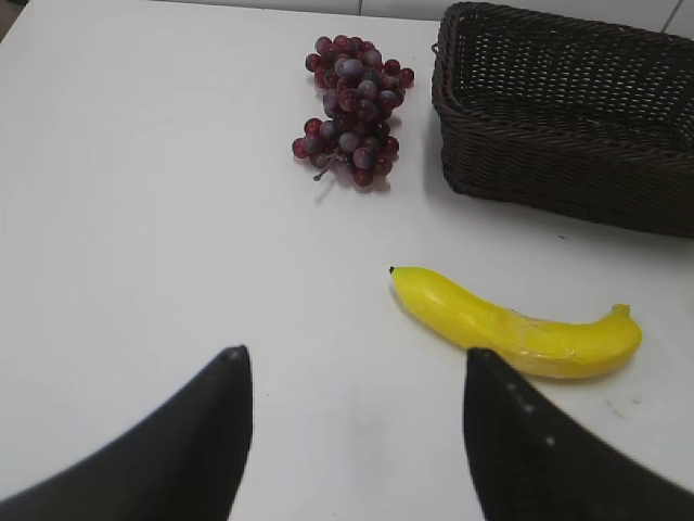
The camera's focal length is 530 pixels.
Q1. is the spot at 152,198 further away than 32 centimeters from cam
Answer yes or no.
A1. yes

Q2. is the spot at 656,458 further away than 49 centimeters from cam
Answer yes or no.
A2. no

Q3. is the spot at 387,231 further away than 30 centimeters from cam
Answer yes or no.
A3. yes

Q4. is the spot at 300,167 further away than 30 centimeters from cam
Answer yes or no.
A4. yes

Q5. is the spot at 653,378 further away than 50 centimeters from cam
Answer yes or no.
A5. no

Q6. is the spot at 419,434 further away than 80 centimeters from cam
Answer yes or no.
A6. no

